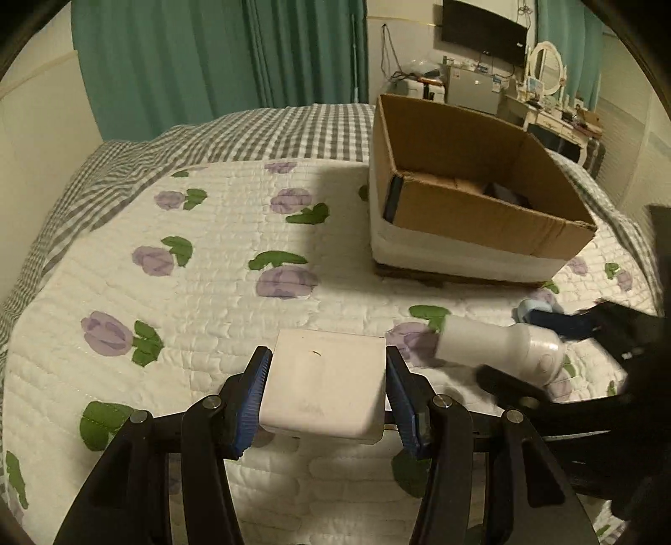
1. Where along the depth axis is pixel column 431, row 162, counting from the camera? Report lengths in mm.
303 millimetres
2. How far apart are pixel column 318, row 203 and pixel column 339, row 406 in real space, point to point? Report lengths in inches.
9 inches
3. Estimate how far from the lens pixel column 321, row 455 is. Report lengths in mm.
131 millimetres
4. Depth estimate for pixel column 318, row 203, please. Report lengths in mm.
287 millimetres
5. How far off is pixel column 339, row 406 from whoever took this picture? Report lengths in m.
0.09 metres
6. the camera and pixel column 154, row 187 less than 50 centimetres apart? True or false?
True
